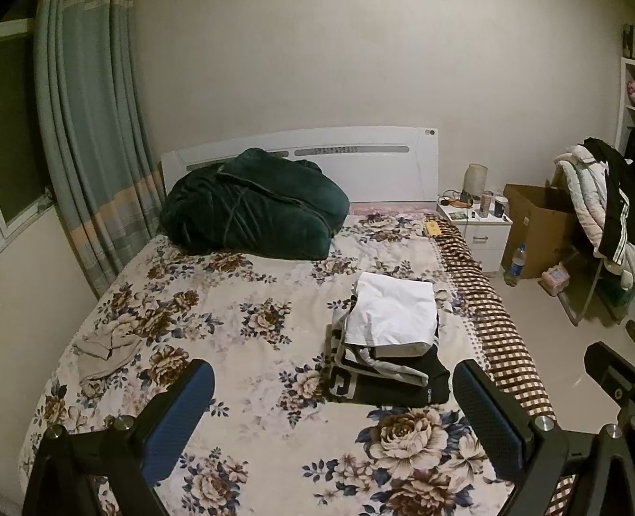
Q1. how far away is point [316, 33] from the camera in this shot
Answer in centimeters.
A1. 119.7cm

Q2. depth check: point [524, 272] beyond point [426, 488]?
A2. yes

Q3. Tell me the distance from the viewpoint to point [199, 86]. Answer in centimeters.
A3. 136.4cm

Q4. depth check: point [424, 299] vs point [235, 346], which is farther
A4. point [235, 346]

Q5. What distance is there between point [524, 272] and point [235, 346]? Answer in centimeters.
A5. 161.8cm

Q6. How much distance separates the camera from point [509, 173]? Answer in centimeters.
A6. 146.4cm

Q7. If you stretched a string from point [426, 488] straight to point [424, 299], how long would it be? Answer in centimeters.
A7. 44.2cm

